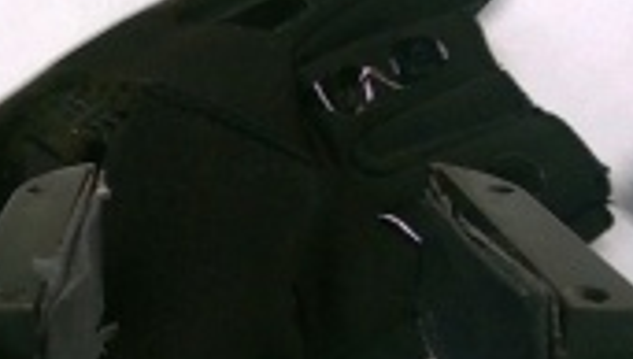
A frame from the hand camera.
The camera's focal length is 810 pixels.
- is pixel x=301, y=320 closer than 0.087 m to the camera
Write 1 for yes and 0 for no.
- 0
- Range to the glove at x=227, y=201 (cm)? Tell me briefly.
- The estimated depth of the glove at x=227, y=201 from the camera is 14 cm.
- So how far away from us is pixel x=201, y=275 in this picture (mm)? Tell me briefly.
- Seen from the camera, pixel x=201, y=275 lies at a depth of 131 mm.
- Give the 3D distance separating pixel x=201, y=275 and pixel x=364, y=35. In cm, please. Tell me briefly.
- Pixel x=364, y=35 lies at a distance from pixel x=201, y=275 of about 7 cm.
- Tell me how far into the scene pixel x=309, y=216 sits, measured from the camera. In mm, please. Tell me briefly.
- Pixel x=309, y=216 has a depth from the camera of 143 mm.
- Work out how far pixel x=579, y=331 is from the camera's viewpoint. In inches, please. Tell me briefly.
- The distance between the lens and pixel x=579, y=331 is 3 in.
